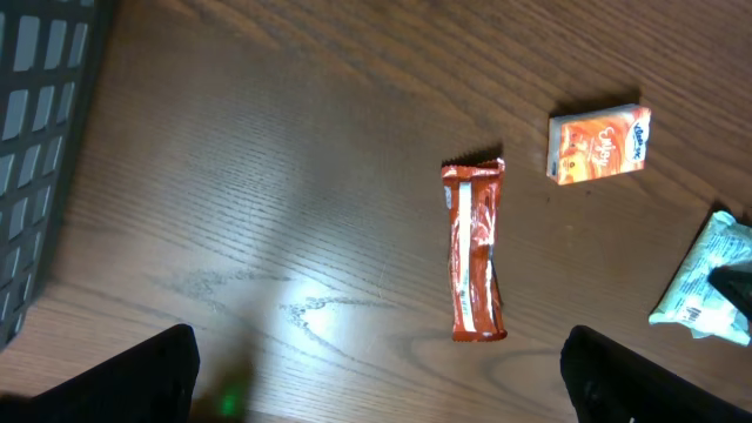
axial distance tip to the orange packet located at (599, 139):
8.7 inches.
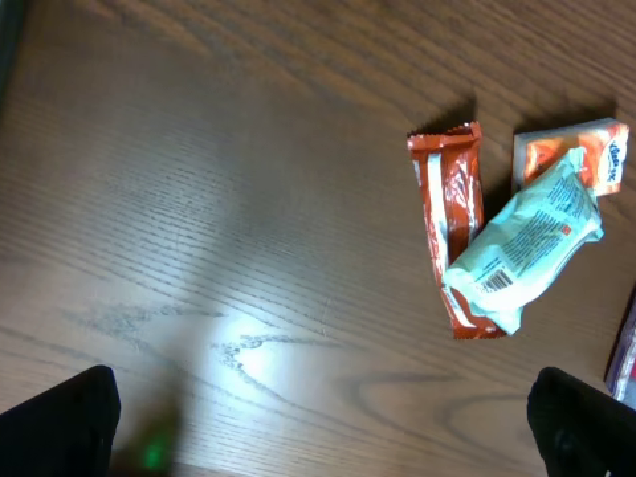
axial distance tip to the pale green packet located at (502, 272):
7.1 inches.
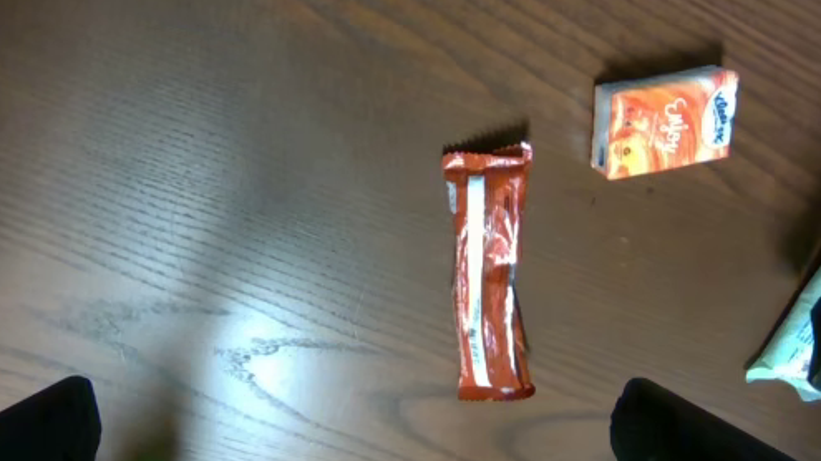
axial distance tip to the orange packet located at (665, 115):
8.7 inches.
